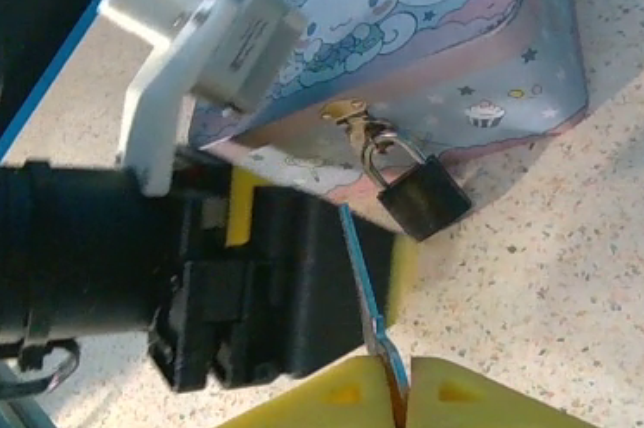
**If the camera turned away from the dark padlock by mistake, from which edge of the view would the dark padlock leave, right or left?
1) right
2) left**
1

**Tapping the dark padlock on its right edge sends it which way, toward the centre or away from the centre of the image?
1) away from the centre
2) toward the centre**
2

